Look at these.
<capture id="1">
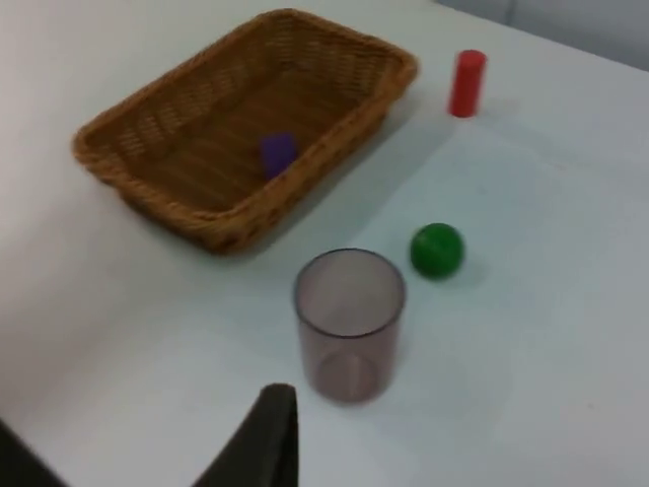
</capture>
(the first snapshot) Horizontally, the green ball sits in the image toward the right.
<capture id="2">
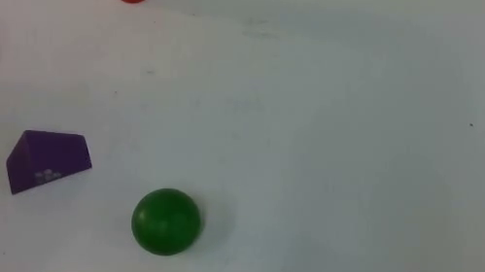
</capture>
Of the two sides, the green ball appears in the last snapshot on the left.
